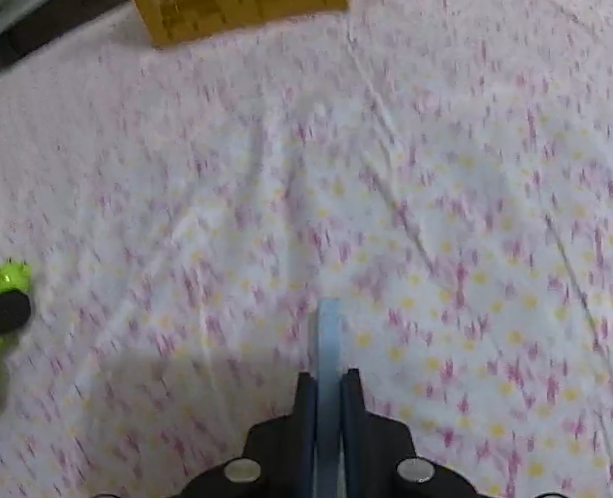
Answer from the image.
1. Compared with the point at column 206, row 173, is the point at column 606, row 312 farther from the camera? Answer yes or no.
No.
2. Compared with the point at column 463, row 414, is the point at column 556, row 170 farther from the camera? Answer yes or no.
Yes.
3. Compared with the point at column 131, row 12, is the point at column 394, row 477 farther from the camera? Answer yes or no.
No.
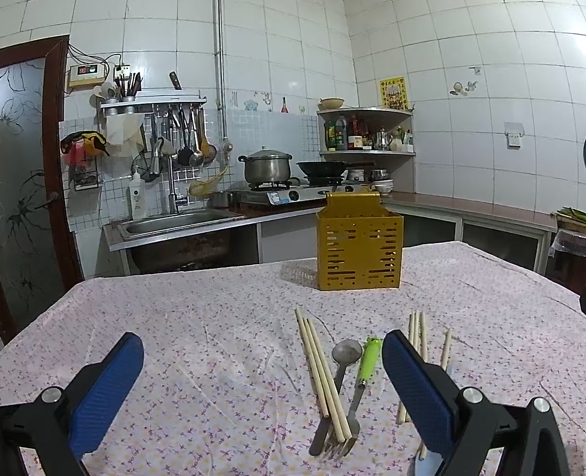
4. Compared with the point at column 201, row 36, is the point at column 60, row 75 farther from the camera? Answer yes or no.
No.
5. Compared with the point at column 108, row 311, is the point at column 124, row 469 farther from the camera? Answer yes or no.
No.
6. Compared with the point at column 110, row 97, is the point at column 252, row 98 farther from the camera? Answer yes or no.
Yes.
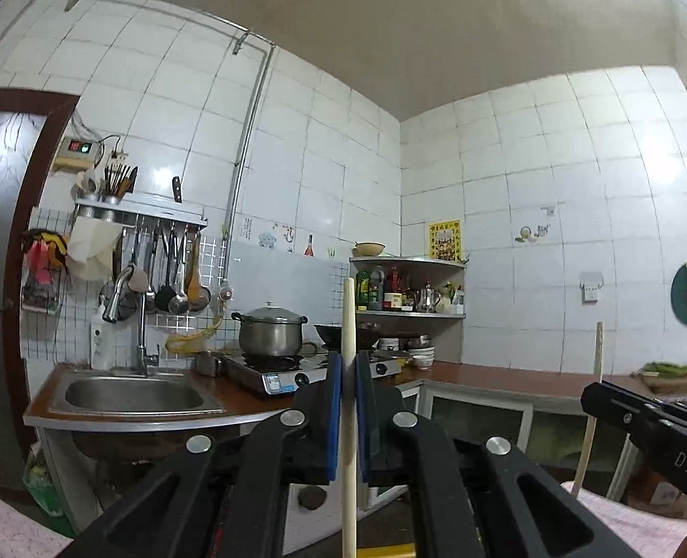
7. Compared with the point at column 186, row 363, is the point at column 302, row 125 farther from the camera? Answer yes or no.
Yes.
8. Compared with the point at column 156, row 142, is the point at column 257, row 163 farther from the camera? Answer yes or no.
Yes.
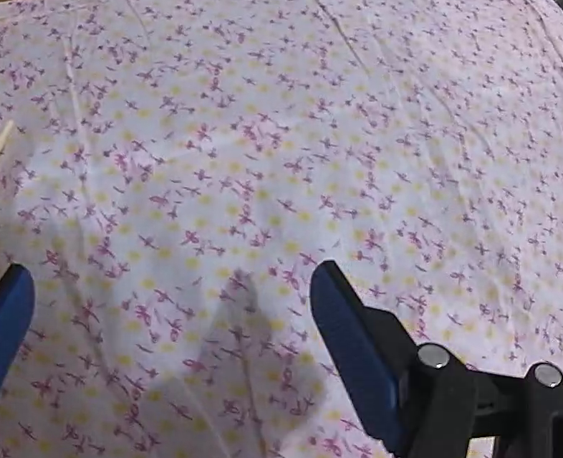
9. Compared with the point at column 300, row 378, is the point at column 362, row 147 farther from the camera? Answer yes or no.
Yes.
